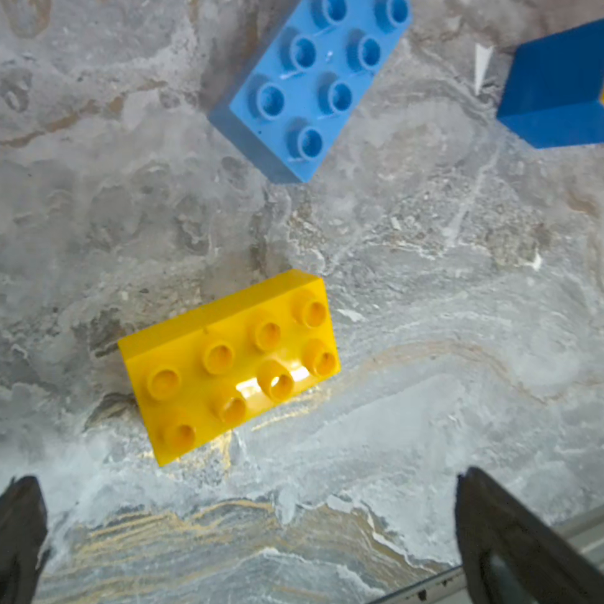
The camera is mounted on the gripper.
Question: Horizontally in the frame, is the dark blue square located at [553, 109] to the right or left of the hand? Answer in JSON.
Answer: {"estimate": "right"}

Question: Would the fingertips overshoot the dark blue square if the gripper advanced 4.8 centimeters? Answer in JSON.
Answer: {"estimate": false}

Question: Can you tell me which way the gripper should slide sideways to line up with the yellow oblong lego brick located at [213, 365]? Answer in JSON.
Answer: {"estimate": "left"}

Question: If you start at the dark blue square and move toward the yellow oblong lego brick located at [213, 365] in the picture, do you go down or up? Answer in JSON.
Answer: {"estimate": "down"}

